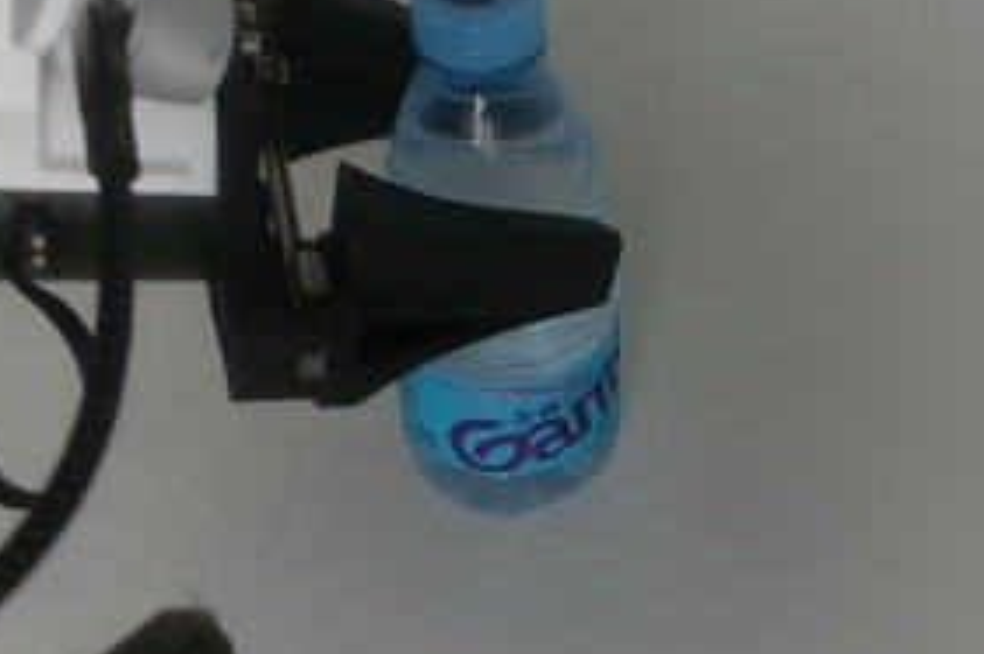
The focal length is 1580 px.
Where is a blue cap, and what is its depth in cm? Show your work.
Pixel: (481, 1)
Endpoints: (414, 13), (544, 13)
Size in pixels = 544 - 414 = 130 px
Physical size ≈ 3.0 cm
Distance = focal length × physical size / size in pixels = 1580 × 3.0 / 130 = 36.5 cm
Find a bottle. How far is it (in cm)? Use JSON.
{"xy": [513, 410], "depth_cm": 42.7}
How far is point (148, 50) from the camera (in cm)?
27.7
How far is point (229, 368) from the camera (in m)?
0.328
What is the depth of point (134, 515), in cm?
46.5
